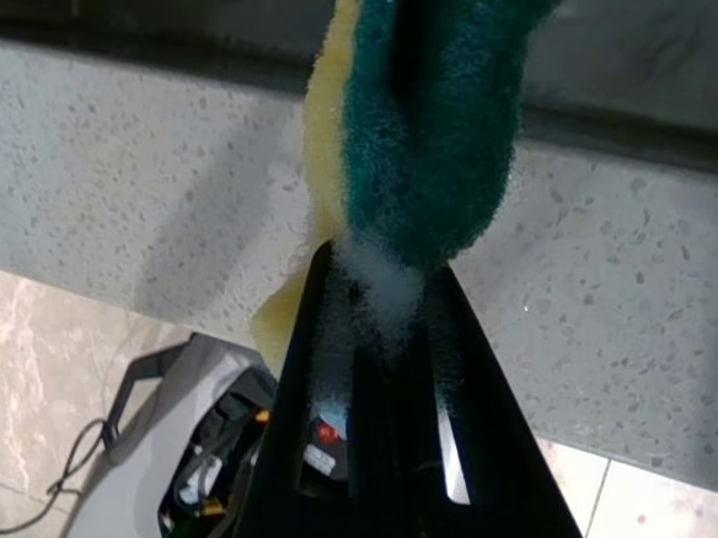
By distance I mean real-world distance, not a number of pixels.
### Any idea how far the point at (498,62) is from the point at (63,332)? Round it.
Between the point at (498,62) and the point at (63,332), the distance is 142 centimetres.

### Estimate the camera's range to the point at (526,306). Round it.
The camera depth at the point at (526,306) is 28 centimetres.

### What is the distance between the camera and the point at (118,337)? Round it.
The range from the camera to the point at (118,337) is 136 centimetres.

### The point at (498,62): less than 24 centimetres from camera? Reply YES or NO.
YES.

